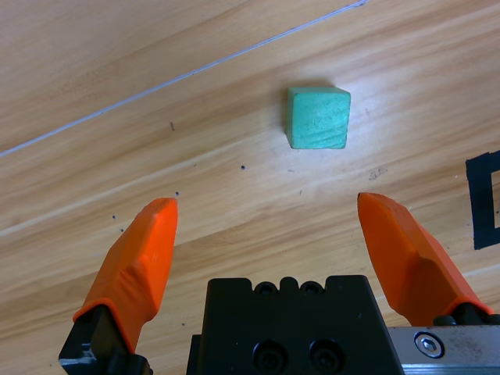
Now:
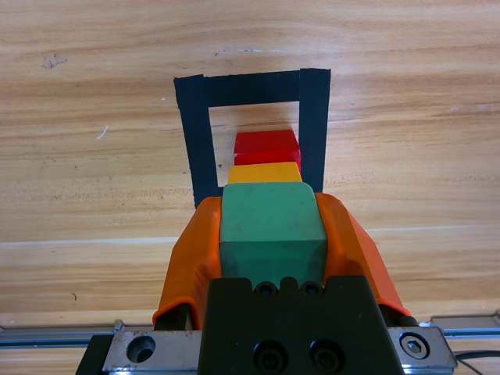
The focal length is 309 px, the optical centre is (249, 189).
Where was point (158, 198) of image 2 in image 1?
[444, 249]
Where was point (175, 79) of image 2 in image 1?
[466, 161]
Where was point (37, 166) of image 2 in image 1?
[352, 249]
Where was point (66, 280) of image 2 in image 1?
hidden
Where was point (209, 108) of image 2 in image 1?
[492, 173]
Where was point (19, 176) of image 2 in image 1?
[337, 260]
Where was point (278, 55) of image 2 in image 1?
out of view
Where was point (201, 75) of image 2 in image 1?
[488, 152]
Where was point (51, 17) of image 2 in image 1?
[380, 146]
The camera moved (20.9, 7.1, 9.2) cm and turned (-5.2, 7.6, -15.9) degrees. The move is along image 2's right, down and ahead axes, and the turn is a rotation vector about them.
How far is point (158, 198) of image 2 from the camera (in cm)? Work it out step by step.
Same point in image 1: (444, 249)
Lens distortion: small
Without the rotation = (444, 249) rotated by (5.2, -7.6, 15.9) degrees = (371, 259)
Parallax in x = 371 - 158 = 213 px
Pixels from centre = 371 - 249 = 122 px
Depth = (focal length * move right - pixels from centre * move ahead) / parallax = (309 * 20.9 - 122 * 9.2) / 213 = (6458.1 - 1122.4) / 213 = 5335.7 / 213 = 25.1 cm
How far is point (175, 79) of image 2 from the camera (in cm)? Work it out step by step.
Same point in image 1: (466, 161)
Lens distortion: small
Without the rotation = (466, 161) rotated by (5.2, -7.6, 15.9) degrees = (414, 187)
Parallax in x = 414 - 175 = 239 px
Pixels from centre = 414 - 249 = 165 px
Depth = (focal length * move right - pixels from centre * move ahead) / parallax = (309 * 20.9 - 165 * 9.2) / 239 = (6458.1 - 1518) / 239 = 4940.1 / 239 = 20.7 cm
